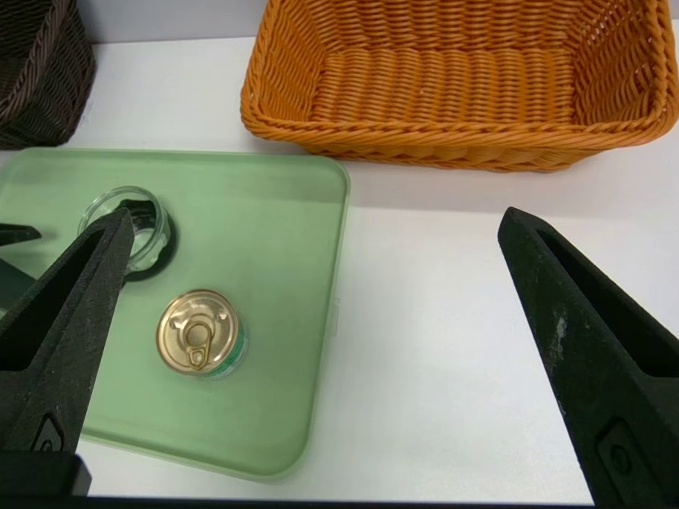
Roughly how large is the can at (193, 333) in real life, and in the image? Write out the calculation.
Actual span ≈ 6.8 cm
Opposite edges: (157, 333), (246, 333)
Span in the image = 246 - 157 = 89 px
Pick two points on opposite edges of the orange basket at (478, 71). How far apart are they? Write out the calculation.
Actual span ≈ 29.9 cm
Opposite edges: (247, 72), (677, 72)
Span in the image = 677 - 247 = 430 px
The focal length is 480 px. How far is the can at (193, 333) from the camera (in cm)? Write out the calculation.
Depth = focal length × actual span / span in the image = 480 × 6.8 / 89 = 36.7 cm
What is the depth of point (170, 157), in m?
0.483
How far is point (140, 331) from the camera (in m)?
0.411
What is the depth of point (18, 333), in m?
0.081
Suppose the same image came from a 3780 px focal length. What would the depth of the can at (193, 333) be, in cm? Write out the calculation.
Depth = focal length × actual span / span in the image = 3780 × 6.8 / 89 = 288.8 cm
